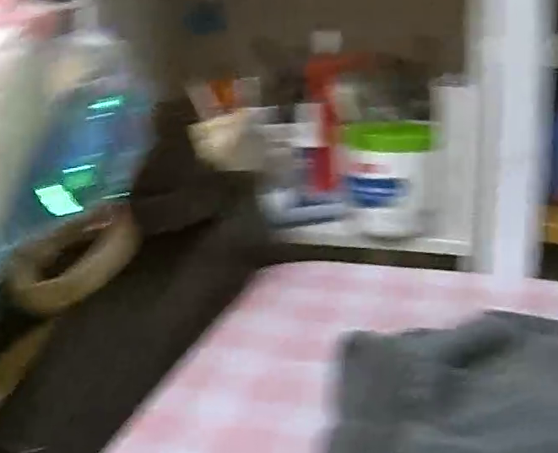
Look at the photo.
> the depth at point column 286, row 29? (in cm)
80.5
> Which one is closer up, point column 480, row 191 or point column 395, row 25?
point column 480, row 191
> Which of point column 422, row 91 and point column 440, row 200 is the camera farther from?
point column 422, row 91
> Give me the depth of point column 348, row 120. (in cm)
65.9
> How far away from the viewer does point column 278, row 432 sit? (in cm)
31.3
